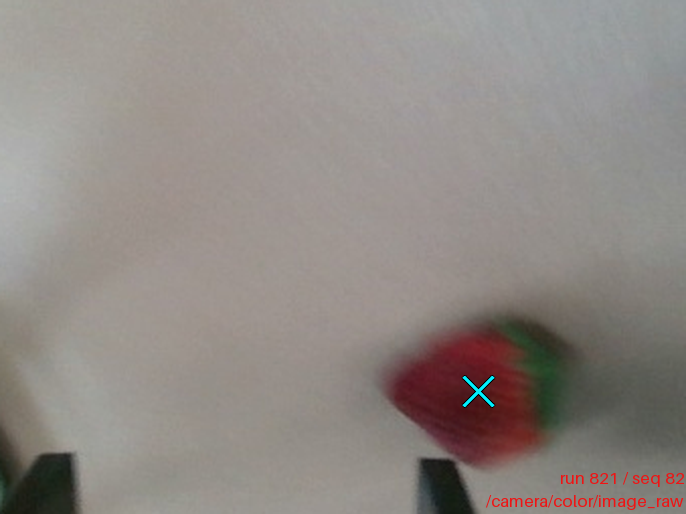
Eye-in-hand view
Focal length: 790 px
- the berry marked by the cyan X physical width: 3.6 centimetres.
